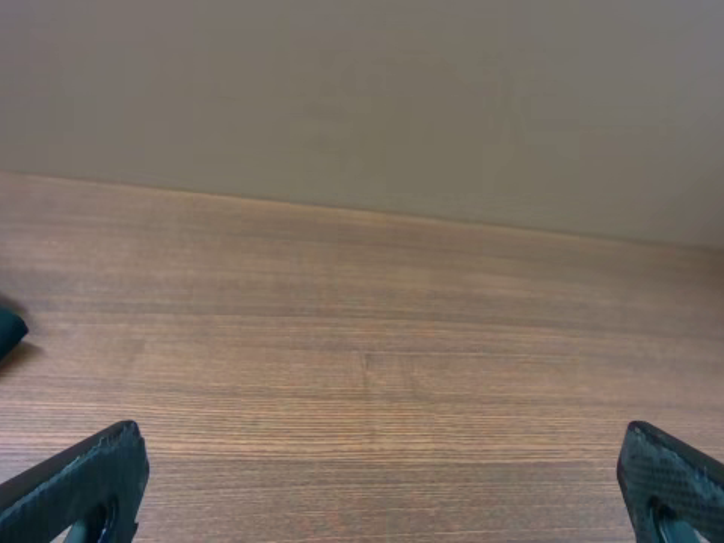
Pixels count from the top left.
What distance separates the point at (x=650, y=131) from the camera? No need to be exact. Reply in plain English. The camera is separated from the point at (x=650, y=131) by 60 cm.
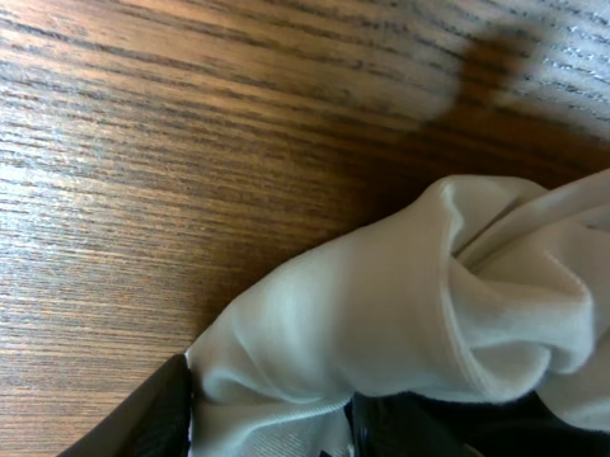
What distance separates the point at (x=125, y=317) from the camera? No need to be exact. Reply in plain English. The camera is separated from the point at (x=125, y=317) by 9 cm.
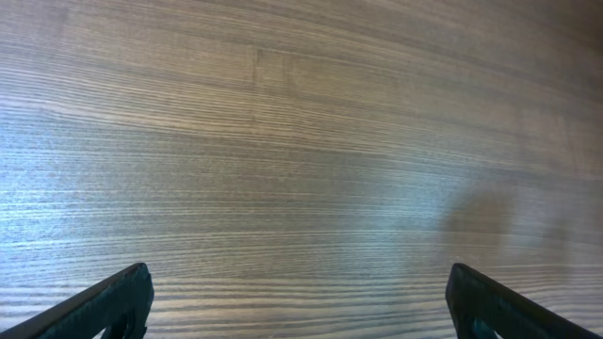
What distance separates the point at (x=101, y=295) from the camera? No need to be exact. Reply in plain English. The camera is separated from the point at (x=101, y=295) by 7 cm.
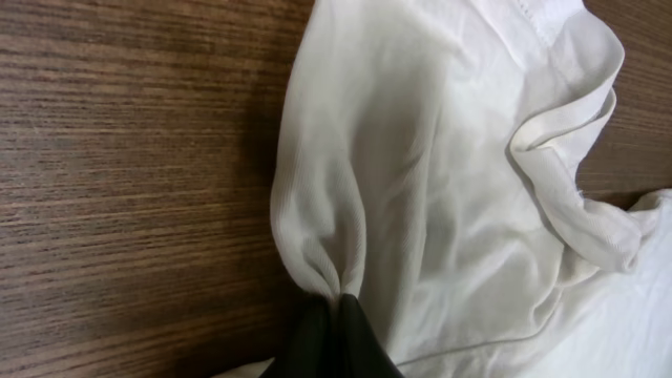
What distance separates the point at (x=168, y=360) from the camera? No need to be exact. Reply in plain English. The camera is separated from the point at (x=168, y=360) by 9 cm.
